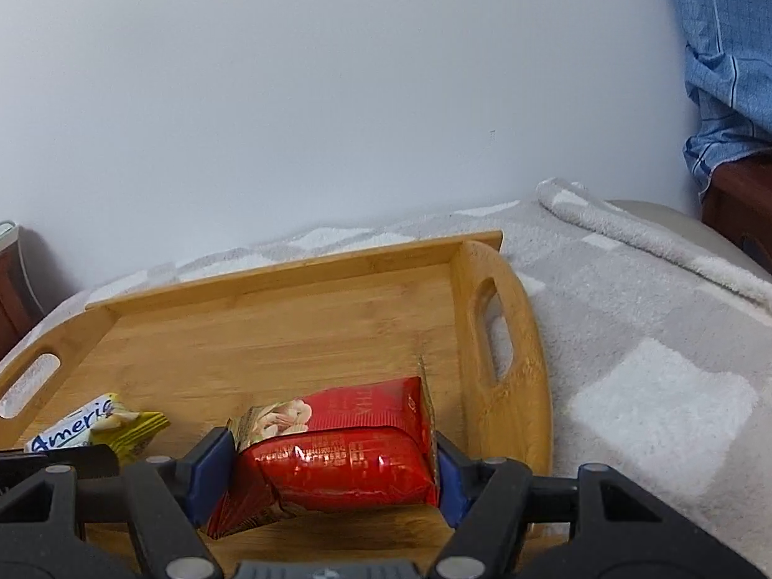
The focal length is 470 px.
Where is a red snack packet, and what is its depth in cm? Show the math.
Pixel: (348, 446)
Edge pixels: (233, 469), (431, 439)
Size in pixels = sqrt((431 - 233)^2 + (469 - 439)^2) = 200 px
Real size: about 5.8 cm
Depth = focal length * real size / size in pixels = 470 * 5.8 / 200 = 13.6 cm
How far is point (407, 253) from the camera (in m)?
0.329
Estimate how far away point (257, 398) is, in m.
0.250
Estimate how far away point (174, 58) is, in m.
0.472
